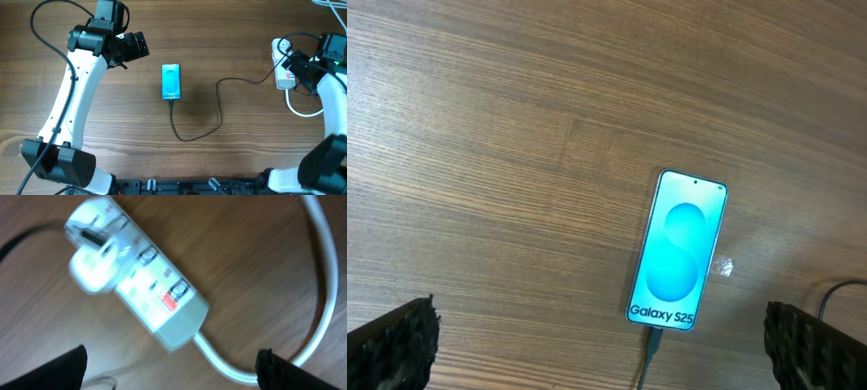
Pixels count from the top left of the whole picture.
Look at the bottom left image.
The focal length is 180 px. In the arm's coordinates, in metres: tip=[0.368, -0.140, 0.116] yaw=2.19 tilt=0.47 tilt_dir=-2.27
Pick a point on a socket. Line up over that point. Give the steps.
Socket: pixel (142, 284)
Spot straight below the gripper: (183, 325)
Error right in the image ≈ -0.047 m
Error up in the image ≈ 0.046 m
Image right, in the arm's axes = (cos(yaw), sin(yaw)) = (cos(2.19), sin(2.19)) = (-0.580, 0.814)
Image up, in the arm's axes = (-sin(yaw), cos(yaw)) = (-0.814, -0.580)
Move = error right × image right + error up × image up = -0.047 × (-0.580, 0.814) + 0.046 × (-0.814, -0.580) = (-0.010, -0.065) m
Goal = tip + move = (0.368, -0.140) + (-0.010, -0.065) = (0.358, -0.205) m
Distance to move = √((-0.010)² + (-0.065)²) = 0.066 m
Lined up before the move (within 0.02 m)? 0.066 ≥ 0.02, so no
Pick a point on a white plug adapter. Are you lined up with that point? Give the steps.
White plug adapter: pixel (95, 272)
Spot straight below the gripper: (183, 325)
Error right in the image ≈ -0.088 m
Error up in the image ≈ 0.056 m
Image right, in the arm's axes = (cos(yaw), sin(yaw)) = (cos(2.19), sin(2.19)) = (-0.580, 0.814)
Image up, in the arm's axes = (-sin(yaw), cos(yaw)) = (-0.814, -0.580)
Move = error right × image right + error up × image up = -0.088 × (-0.580, 0.814) + 0.056 × (-0.814, -0.580) = (0.005, -0.104) m
Goal = tip + move = (0.368, -0.140) + (0.005, -0.104) = (0.373, -0.244) m
Distance to move = √(0.005² + (-0.104)²) = 0.104 m
Lined up (within 0.02 m)? 0.104 ≥ 0.02, so no
